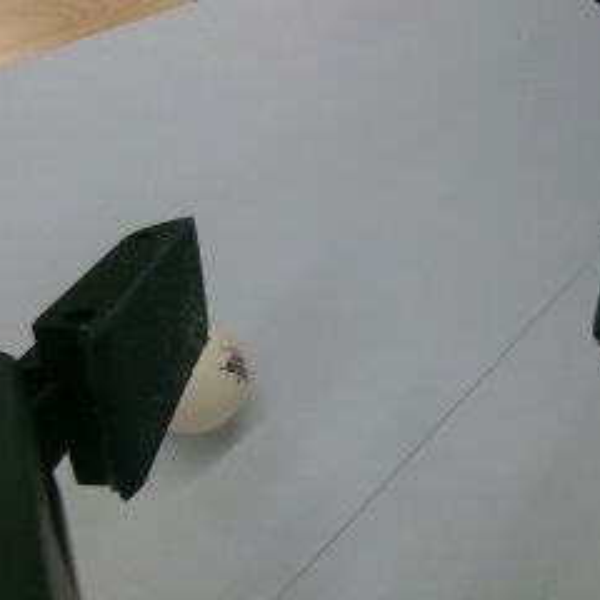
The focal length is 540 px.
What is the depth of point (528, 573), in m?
0.201
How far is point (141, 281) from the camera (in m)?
0.081
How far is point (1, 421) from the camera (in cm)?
6.1
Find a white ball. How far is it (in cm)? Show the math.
Pixel: (218, 383)
Opposite edges: (198, 431), (237, 344)
Apparent span = √((237 - 198)² + (431 - 344)²) = 95 px
Actual span ≈ 3.3 cm
Depth = focal length × actual span / apparent span = 540 × 3.3 / 95 = 18.8 cm
